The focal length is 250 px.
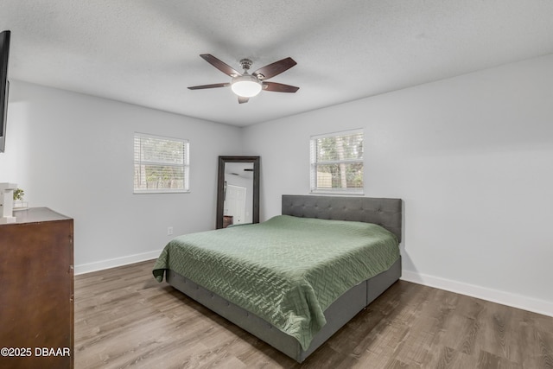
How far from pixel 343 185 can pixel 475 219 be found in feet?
5.46

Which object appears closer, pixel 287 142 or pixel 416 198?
pixel 416 198

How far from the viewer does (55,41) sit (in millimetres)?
2182

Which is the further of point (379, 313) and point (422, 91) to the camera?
point (422, 91)

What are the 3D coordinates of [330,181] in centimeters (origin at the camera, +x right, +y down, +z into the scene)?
(87, -6, 407)

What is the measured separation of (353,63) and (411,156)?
1445 millimetres

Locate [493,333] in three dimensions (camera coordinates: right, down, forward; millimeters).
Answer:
(1798, 1230, 2088)

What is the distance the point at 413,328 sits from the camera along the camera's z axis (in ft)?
7.02

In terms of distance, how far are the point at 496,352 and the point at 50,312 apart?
288 cm

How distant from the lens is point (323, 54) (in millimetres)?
2379

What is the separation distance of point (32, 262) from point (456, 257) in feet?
12.1

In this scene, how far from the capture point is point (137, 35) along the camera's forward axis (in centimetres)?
208

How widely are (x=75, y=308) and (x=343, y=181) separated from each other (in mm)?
3562

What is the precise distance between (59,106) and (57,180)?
3.11 ft

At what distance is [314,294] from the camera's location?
1.72m

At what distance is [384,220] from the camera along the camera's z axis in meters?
3.34

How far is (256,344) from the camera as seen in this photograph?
194cm

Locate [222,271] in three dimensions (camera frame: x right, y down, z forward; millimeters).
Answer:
(-477, 770, 2227)

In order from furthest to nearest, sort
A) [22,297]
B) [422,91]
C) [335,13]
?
[422,91], [335,13], [22,297]

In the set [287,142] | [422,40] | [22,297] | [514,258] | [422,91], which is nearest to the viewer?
[22,297]

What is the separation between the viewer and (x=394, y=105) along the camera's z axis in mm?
3357

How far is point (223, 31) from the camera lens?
2018 mm

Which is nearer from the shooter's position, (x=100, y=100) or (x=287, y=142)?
(x=100, y=100)
